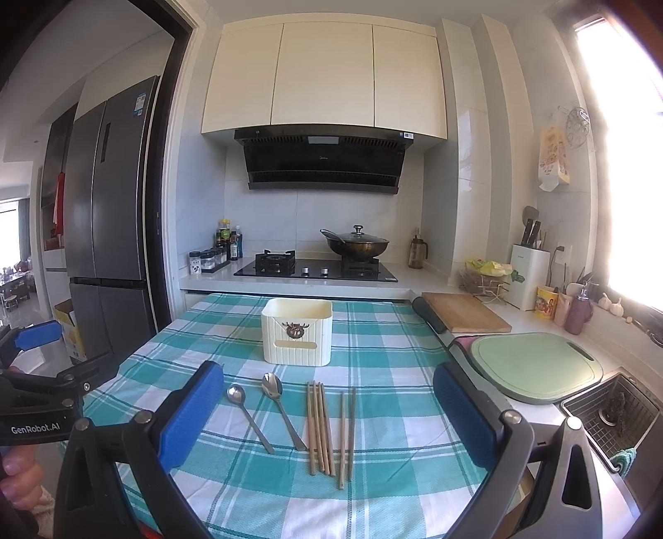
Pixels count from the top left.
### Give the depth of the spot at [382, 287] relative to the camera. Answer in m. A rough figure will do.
1.02

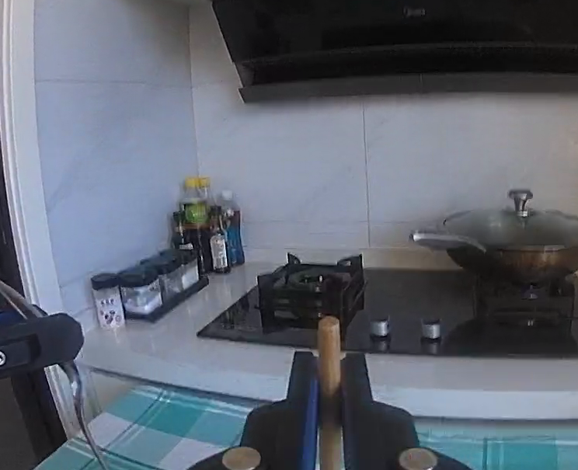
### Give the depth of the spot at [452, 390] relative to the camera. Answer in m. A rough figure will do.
0.61

